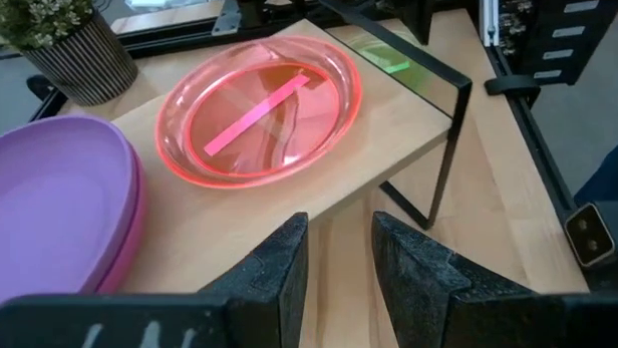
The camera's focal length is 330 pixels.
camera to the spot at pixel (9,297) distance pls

19.2 centimetres from the camera.

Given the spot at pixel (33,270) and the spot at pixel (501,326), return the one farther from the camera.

Probably the spot at pixel (33,270).

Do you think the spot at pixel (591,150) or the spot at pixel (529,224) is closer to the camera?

That would be the spot at pixel (529,224).

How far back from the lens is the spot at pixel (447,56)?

That's 46.8 centimetres.

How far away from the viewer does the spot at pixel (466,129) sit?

The camera is 38.5 centimetres from the spot at pixel (466,129).

